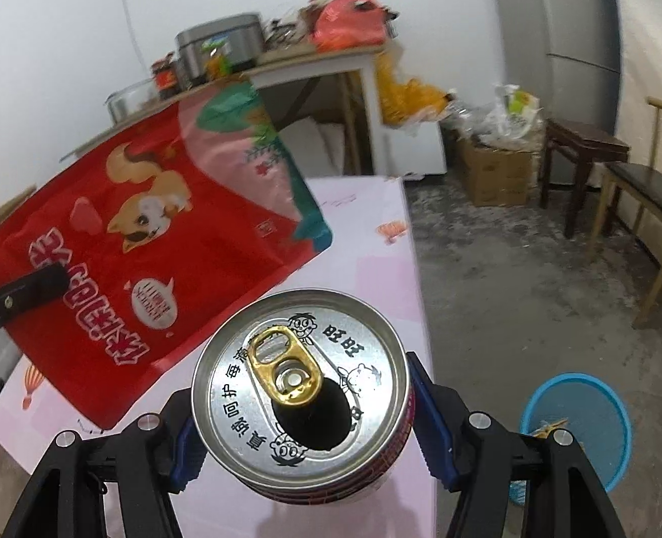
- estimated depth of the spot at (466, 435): 66 mm
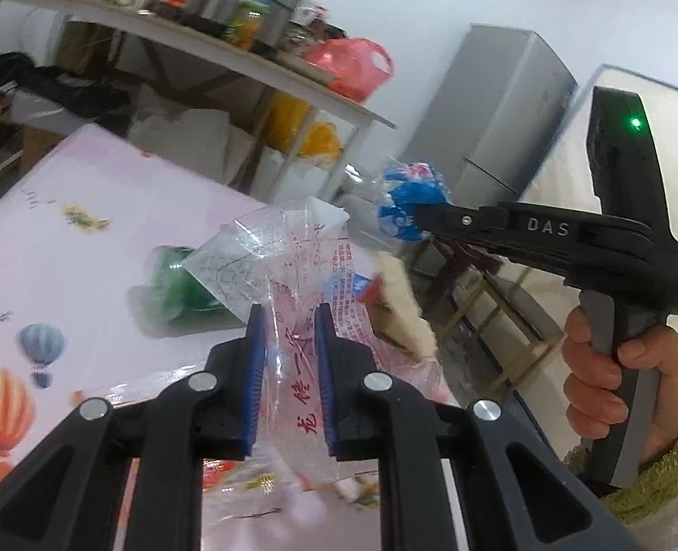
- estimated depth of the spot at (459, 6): 1773 mm
